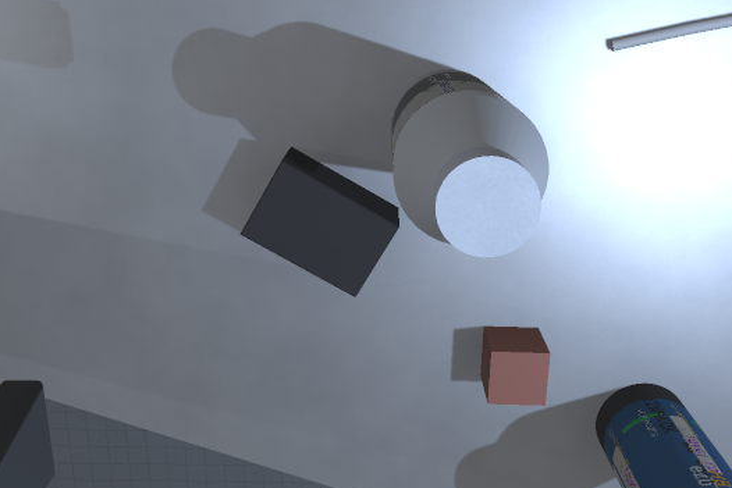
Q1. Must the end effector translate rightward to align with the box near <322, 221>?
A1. No

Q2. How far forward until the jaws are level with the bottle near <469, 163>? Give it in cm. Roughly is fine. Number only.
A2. 10

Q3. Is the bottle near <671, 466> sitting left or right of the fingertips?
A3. right

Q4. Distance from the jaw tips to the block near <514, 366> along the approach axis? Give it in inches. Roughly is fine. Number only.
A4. 8

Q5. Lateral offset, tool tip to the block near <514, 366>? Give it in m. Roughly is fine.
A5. right by 0.07

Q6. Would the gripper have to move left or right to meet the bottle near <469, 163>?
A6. right

